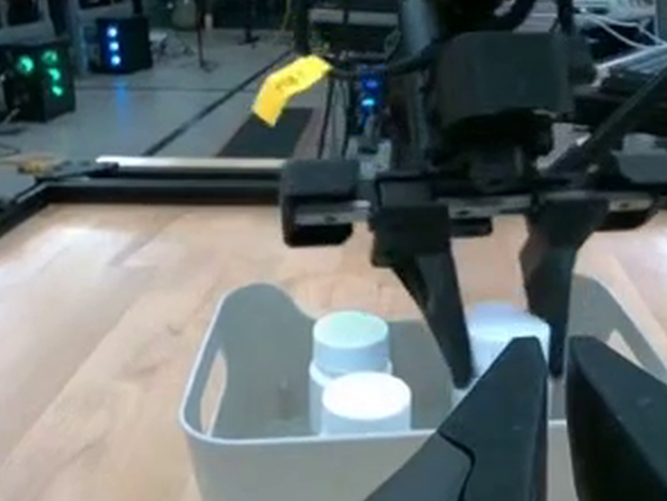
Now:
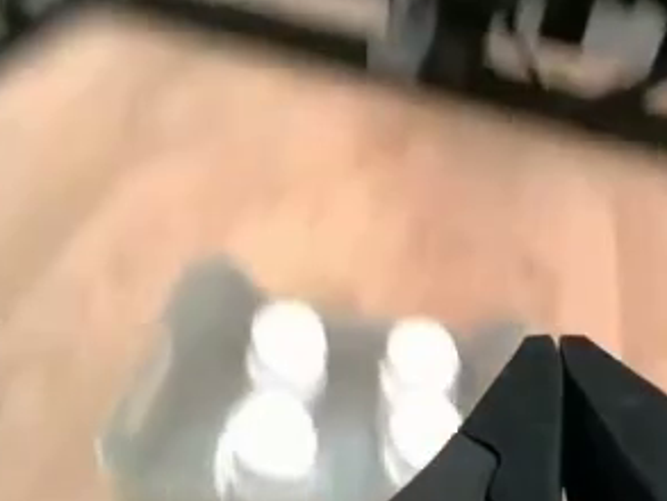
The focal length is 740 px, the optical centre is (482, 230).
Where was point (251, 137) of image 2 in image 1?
[245, 257]
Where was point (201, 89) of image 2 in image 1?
[184, 234]
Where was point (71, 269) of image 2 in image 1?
[91, 378]
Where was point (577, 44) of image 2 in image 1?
hidden
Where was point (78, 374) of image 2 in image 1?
[122, 457]
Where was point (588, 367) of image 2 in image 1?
on the gripper
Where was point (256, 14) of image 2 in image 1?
[221, 173]
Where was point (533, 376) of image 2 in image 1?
on the gripper
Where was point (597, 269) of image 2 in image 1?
[617, 289]
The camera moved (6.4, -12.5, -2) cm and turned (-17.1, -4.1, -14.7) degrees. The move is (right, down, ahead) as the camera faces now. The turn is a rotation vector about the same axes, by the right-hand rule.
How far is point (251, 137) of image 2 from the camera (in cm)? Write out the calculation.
Same point in image 1: (245, 257)
Lens distortion: small
With the camera's turn undone = (245, 257) rotated by (17.1, 4.1, 14.7) degrees = (322, -21)
Shift in y = -21 - 137 = -158 px
Pixels from centre = -21 - 230 = -251 px
Depth = (focal length * move down - pixels from centre * move ahead) / shift = (740 * (-12.5) - (-251) * (-2)) / (-158) = (-9250 - 502) / (-158) = -9752 / (-158) = 61.7 cm
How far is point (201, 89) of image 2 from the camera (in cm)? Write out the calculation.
Same point in image 1: (184, 234)
Lens distortion: small
With the camera's turn undone = (184, 234) rotated by (17.1, 4.1, 14.7) degrees = (266, -62)
Shift in y = -62 - 89 = -151 px
Pixels from centre = -62 - 230 = -292 px
Depth = (focal length * move down - pixels from centre * move ahead) / shift = (740 * (-12.5) - (-292) * (-2)) / (-151) = (-9250 - 584) / (-151) = -9834 / (-151) = 65.1 cm
